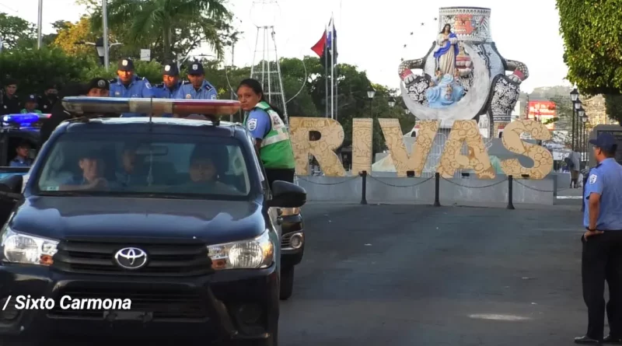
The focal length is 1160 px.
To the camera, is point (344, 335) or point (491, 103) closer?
point (344, 335)

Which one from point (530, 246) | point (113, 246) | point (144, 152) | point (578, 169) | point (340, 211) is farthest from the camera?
point (578, 169)

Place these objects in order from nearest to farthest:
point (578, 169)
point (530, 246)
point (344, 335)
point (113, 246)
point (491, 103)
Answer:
point (113, 246) → point (344, 335) → point (530, 246) → point (578, 169) → point (491, 103)

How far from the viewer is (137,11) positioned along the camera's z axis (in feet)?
139

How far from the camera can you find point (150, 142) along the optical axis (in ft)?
25.4

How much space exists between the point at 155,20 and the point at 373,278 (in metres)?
29.3

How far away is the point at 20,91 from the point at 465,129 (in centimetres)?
1351

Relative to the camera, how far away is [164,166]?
25.1ft

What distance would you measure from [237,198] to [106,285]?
1.40 m

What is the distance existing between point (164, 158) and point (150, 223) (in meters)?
1.23

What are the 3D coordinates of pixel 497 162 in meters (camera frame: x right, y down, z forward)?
(8.69, -0.51, 53.94)

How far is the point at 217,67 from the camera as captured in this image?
65188 mm

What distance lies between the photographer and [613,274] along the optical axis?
9.53m

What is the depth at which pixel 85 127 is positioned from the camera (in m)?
7.90

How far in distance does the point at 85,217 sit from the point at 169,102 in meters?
1.90

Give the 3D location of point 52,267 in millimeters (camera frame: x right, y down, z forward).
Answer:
(-1417, 516, 6359)

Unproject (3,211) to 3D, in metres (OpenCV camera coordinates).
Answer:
(-2.94, 0.36, 11.10)

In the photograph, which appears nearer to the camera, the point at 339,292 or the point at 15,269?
the point at 15,269

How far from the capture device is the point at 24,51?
35938 mm

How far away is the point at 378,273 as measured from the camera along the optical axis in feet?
45.2

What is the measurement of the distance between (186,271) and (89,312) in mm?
571

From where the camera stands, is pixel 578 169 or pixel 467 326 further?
pixel 578 169

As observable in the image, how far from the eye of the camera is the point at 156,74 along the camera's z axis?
145ft
